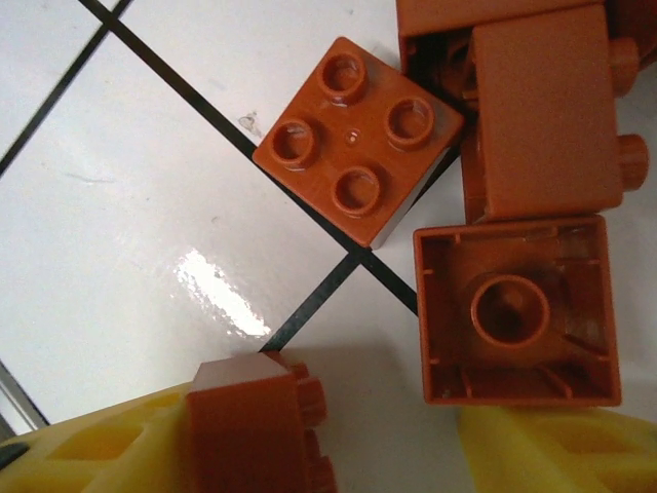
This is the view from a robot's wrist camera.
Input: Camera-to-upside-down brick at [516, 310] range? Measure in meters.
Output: 0.075
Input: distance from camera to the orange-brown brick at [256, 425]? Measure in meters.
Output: 0.072
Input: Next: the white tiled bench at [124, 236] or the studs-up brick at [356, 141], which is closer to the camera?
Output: studs-up brick
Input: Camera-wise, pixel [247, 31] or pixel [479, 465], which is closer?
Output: pixel [479, 465]
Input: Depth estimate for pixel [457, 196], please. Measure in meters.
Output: 0.094
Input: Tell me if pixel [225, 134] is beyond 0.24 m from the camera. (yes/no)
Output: no
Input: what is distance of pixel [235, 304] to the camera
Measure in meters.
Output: 0.105
